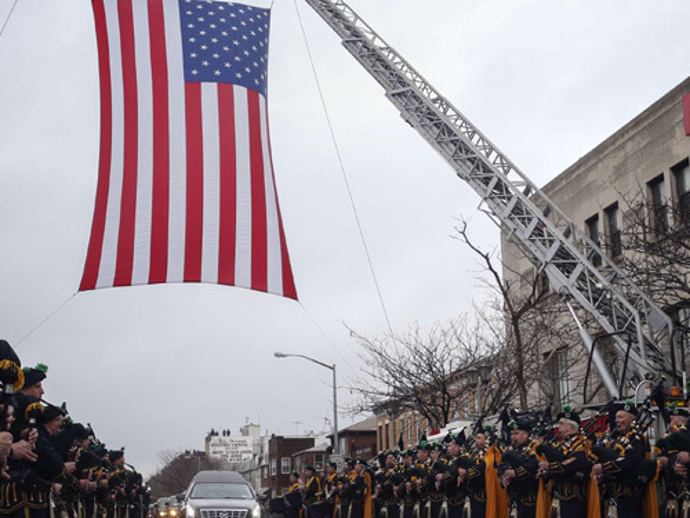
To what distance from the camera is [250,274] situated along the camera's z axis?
15.0 metres

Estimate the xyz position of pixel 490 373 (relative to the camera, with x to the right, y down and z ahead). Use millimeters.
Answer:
(4985, 3922, 31640)

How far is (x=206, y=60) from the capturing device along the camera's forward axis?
52.4 feet

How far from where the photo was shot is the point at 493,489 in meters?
14.7

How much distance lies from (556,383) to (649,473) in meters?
20.6

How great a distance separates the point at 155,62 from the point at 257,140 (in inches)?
82.1

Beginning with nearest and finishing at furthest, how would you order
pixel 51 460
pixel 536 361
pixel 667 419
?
1. pixel 51 460
2. pixel 667 419
3. pixel 536 361

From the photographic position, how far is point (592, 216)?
30331 mm

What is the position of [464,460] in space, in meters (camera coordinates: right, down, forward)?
(1.97, 3.32, 15.27)

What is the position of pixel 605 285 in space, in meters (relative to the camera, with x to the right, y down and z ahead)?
(6.13, 0.62, 21.63)

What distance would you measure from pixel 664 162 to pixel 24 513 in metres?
21.4

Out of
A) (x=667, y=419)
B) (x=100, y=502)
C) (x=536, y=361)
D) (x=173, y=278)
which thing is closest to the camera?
(x=667, y=419)

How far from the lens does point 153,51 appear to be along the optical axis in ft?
51.9

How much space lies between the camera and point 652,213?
2181 centimetres

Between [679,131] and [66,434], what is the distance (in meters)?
20.3

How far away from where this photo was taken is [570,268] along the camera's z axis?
23630 mm

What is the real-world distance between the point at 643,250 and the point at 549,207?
25.6 feet

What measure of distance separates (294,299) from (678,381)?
6.56 metres

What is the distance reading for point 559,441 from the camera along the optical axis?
12582mm

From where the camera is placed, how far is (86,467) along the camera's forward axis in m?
13.0

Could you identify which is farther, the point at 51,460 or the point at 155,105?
the point at 155,105

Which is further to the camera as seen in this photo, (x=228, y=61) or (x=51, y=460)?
(x=228, y=61)

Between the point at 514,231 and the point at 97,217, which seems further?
the point at 514,231
